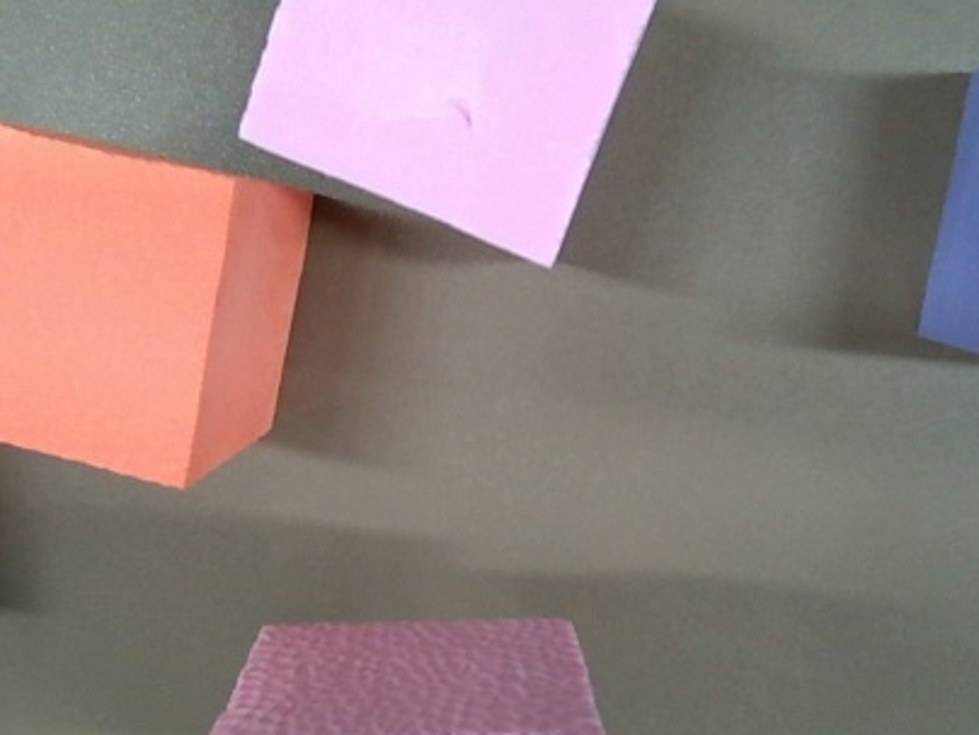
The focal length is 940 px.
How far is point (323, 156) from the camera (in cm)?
17.0
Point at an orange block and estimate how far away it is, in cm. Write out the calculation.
Location: (110, 289)
Endpoints: (64, 457), (126, 150)
Apparent size = √((126 − 64)² + (457 − 150)²) = 313 px
Real size ≈ 6.1 cm
Distance = focal length × real size / apparent size = 940 × 6.1 / 313 = 18.3 cm
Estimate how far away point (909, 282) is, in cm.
22.4
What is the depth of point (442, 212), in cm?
17.1
